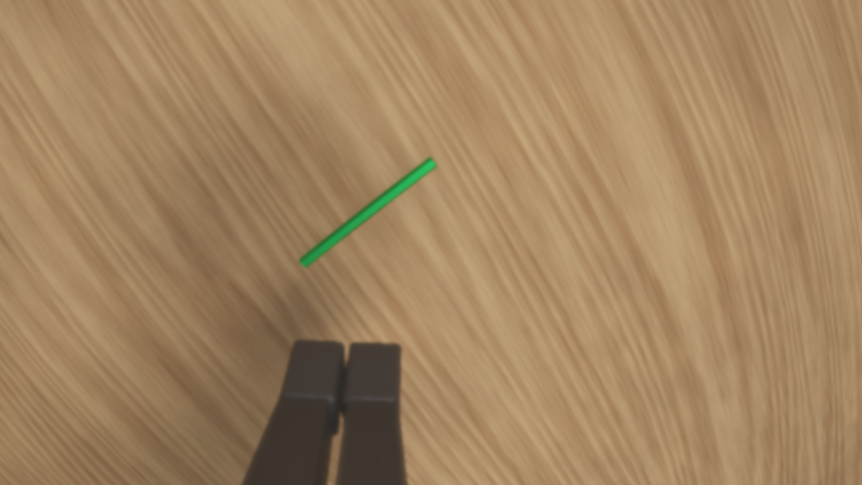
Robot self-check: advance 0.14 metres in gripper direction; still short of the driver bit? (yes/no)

no

